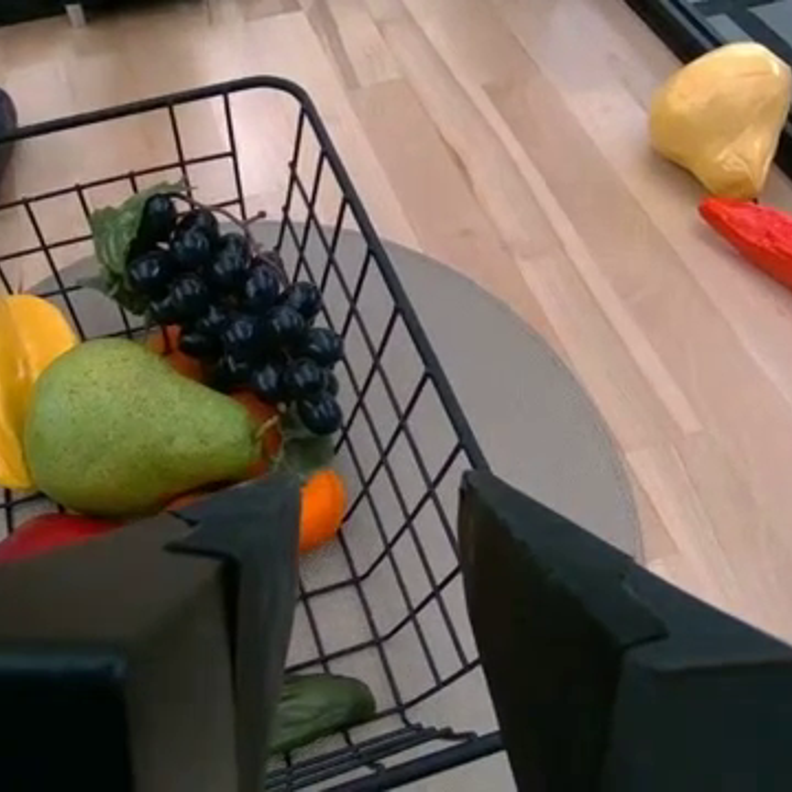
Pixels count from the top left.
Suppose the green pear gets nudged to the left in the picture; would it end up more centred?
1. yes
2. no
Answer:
2. no
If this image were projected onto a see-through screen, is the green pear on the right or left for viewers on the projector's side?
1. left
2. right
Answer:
1. left
